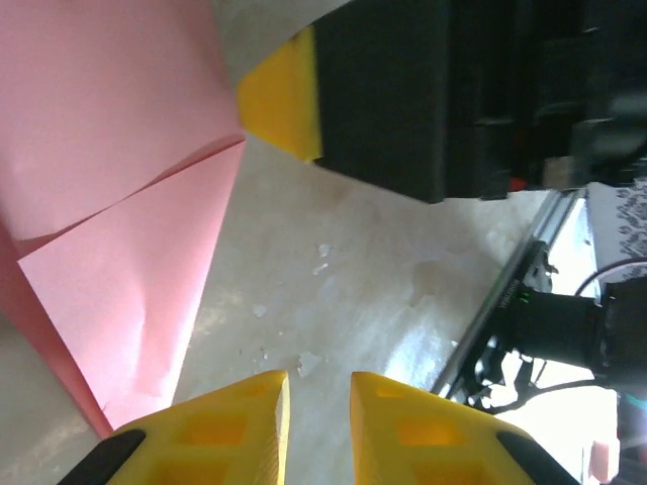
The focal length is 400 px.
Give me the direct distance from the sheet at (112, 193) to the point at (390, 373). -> 19.2 centimeters
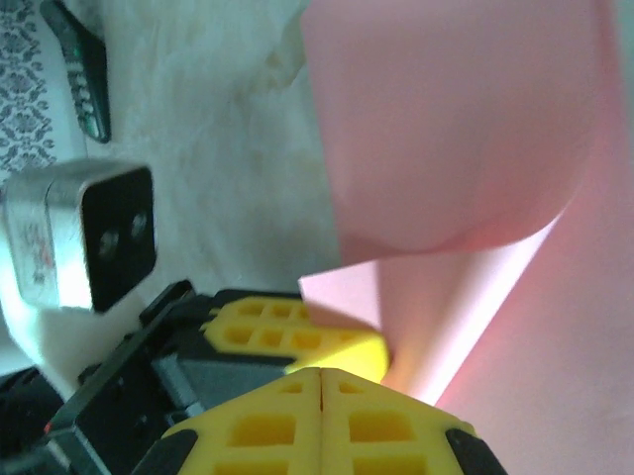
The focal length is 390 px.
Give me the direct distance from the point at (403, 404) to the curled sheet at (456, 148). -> 7.8 centimeters
